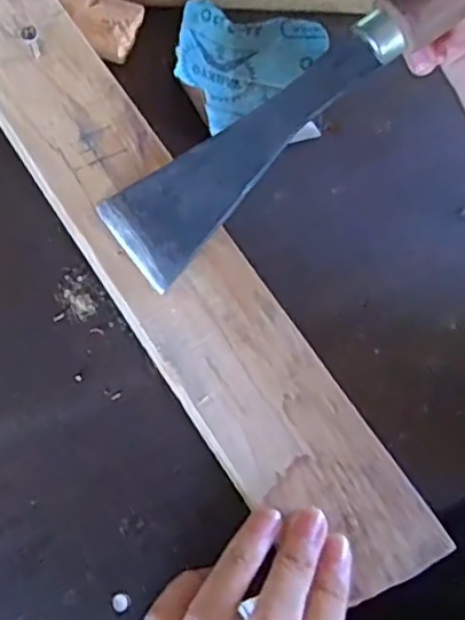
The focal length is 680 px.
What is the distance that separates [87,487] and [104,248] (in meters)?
0.106

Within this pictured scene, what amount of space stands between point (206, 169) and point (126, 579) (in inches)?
6.94

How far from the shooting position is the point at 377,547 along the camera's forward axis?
0.958 feet

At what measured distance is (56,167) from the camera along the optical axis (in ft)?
1.013

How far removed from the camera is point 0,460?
11.80 inches

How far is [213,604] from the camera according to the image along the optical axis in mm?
260

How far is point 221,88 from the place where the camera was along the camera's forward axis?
0.380m

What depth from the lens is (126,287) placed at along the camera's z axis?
0.989 ft

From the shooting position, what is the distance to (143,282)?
11.93 inches

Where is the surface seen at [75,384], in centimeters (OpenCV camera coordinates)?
(-7.4, 3.4, 31.4)

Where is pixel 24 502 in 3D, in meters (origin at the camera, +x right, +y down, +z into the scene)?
(-0.091, 0.083, 0.295)

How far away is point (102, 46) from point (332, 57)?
144 mm

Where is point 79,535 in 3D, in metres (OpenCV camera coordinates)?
(-0.067, 0.096, 0.295)

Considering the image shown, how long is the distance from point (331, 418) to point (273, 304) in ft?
0.177

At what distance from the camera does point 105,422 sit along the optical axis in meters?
0.310

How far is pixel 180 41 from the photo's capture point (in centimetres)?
37.3

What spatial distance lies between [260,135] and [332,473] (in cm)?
14.4
